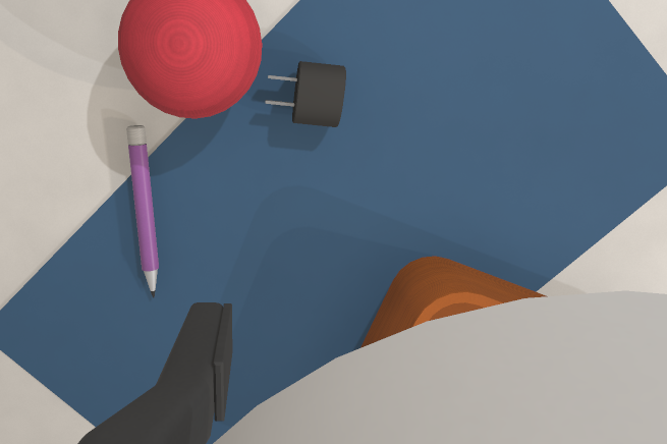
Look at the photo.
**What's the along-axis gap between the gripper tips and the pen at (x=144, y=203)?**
0.172 m

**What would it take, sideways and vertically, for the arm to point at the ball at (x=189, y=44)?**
0.058 m to the left, 0.065 m up

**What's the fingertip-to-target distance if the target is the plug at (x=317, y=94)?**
0.160 m

